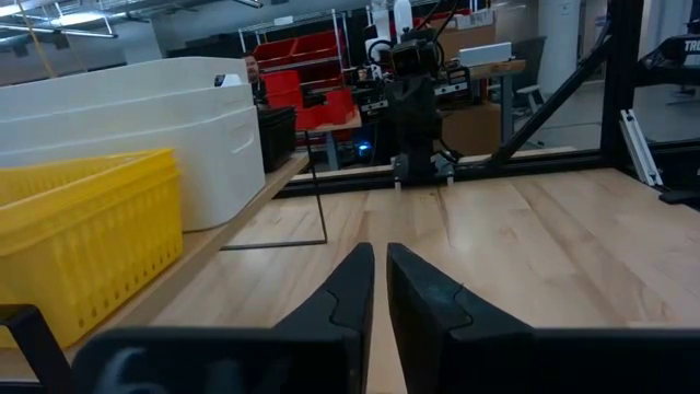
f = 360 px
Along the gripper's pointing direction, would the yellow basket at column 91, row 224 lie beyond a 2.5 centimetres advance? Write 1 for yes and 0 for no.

1

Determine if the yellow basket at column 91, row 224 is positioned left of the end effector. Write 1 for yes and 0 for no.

1

